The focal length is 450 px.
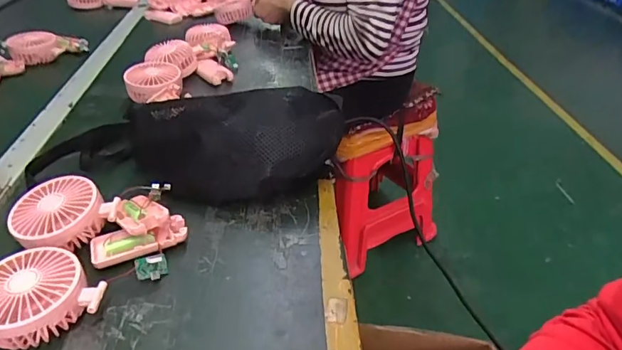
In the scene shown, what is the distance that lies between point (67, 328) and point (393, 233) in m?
1.020

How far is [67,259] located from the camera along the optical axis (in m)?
0.408

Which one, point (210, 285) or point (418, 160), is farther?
point (418, 160)

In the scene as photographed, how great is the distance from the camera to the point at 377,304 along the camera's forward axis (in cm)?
123.9

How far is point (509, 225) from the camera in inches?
61.35

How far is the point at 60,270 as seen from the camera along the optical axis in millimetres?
399

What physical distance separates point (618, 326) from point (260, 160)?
1.141 ft

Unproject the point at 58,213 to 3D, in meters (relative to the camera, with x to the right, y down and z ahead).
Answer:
(-0.255, 0.038, 0.456)

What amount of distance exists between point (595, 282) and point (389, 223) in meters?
0.650

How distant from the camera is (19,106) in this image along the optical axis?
0.826m

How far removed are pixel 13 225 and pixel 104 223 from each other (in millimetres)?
84

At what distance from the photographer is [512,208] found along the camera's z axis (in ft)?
5.199

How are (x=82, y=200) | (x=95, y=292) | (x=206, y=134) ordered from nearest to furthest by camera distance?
(x=95, y=292) → (x=82, y=200) → (x=206, y=134)

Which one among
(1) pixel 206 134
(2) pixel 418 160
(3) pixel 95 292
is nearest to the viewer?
(3) pixel 95 292

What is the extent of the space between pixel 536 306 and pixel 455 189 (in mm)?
476

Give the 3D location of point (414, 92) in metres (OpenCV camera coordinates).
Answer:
(0.265, -0.210, 1.153)

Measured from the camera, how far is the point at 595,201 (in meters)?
1.573

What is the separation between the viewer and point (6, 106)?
2.643ft

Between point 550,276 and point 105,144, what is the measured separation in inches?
50.87

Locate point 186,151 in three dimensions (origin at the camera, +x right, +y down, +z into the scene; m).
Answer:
(-0.146, -0.028, 0.529)

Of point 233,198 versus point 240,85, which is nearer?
point 233,198

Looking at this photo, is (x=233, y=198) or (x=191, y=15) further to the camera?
(x=191, y=15)

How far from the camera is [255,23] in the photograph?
3.251ft
